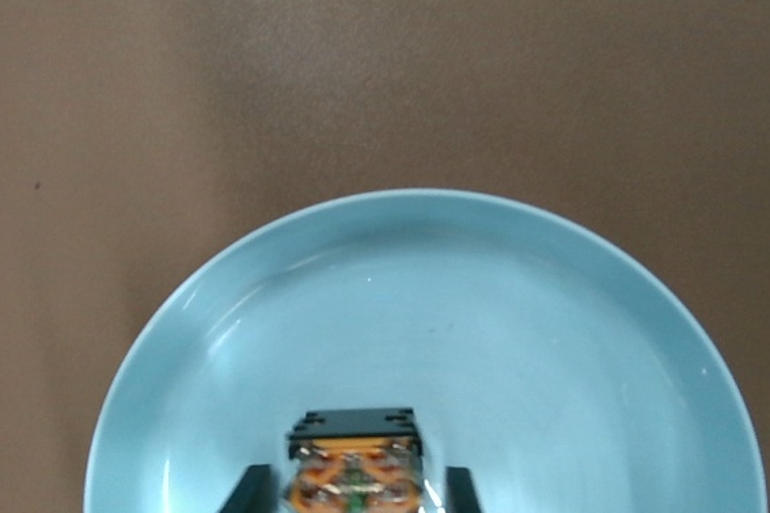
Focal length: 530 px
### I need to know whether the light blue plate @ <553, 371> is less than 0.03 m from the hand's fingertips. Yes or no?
No.

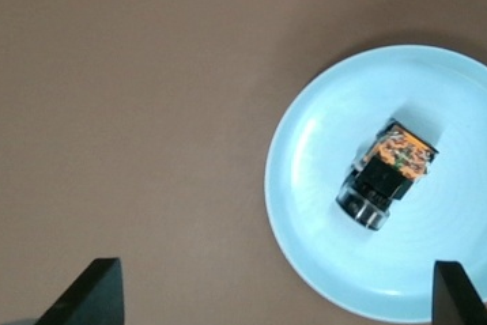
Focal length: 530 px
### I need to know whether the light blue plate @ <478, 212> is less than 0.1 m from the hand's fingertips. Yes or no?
No.

